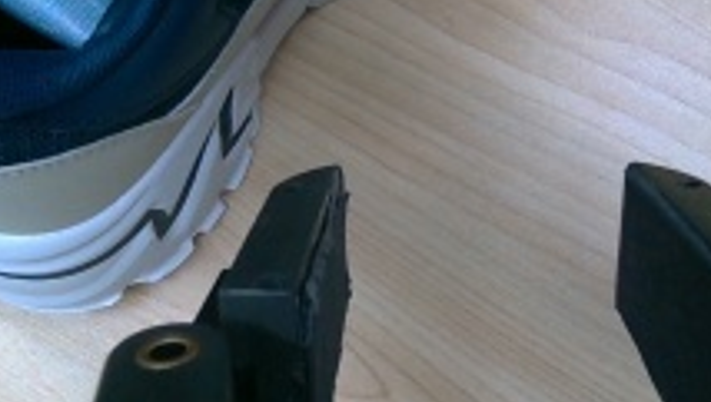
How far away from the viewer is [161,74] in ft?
0.481

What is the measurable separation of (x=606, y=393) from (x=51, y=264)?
148 millimetres

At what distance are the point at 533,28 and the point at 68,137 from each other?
13.7cm

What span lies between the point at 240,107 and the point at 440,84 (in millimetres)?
59

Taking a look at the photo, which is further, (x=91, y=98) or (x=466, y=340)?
(x=466, y=340)

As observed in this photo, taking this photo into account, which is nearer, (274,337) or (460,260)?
(274,337)

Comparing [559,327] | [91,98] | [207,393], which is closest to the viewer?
[207,393]

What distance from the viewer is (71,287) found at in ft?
0.618

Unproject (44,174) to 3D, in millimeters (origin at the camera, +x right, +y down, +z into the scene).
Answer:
(-61, -5, 150)

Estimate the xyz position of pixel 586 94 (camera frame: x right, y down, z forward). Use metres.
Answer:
(0.070, -0.032, 0.211)

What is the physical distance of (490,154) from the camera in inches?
8.27

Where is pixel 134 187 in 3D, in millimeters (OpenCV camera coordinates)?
(-51, -3, 175)

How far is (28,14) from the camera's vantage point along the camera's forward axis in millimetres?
155

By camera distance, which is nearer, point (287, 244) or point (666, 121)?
point (287, 244)

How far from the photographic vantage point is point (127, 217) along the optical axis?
0.587ft

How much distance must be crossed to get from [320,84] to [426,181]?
0.140 feet

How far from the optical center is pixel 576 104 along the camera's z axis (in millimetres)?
211

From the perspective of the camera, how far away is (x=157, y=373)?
0.068 metres

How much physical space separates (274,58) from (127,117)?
7.9 centimetres

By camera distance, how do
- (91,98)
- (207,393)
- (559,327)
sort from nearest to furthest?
1. (207,393)
2. (91,98)
3. (559,327)

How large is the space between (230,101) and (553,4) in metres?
0.102

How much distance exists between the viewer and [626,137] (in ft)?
0.684

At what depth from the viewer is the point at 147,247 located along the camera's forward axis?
0.629 ft
